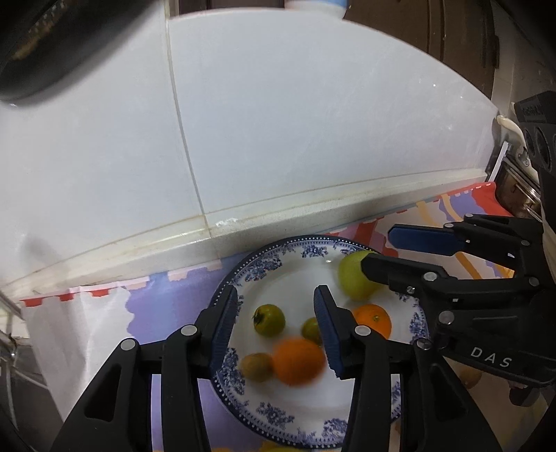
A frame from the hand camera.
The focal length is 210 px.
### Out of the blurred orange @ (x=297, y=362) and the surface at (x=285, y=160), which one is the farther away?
The surface at (x=285, y=160).

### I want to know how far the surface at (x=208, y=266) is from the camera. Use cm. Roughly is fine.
22 centimetres.

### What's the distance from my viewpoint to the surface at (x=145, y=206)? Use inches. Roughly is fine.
7 inches.

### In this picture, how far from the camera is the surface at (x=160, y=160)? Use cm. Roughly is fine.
15 centimetres.

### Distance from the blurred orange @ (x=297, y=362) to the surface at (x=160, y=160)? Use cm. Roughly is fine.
19 centimetres.

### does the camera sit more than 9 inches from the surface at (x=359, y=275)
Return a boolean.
False

